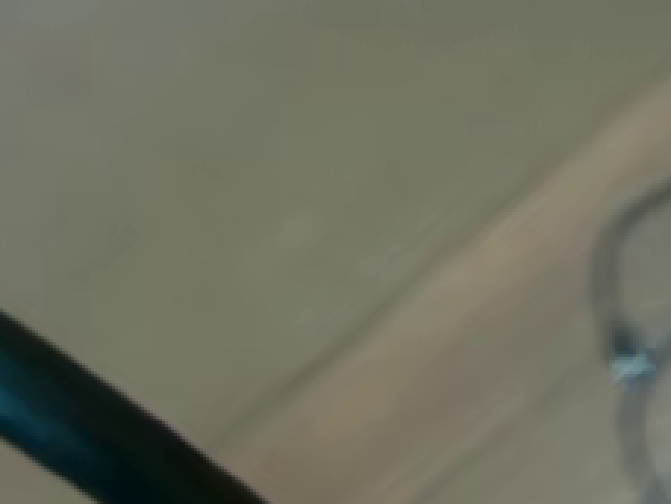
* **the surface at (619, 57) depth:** 25.7 inches
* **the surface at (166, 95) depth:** 24.1 inches
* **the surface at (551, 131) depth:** 26.9 inches
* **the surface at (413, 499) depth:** 25.5 inches
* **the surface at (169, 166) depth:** 25.4 inches
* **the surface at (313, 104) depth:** 25.0 inches
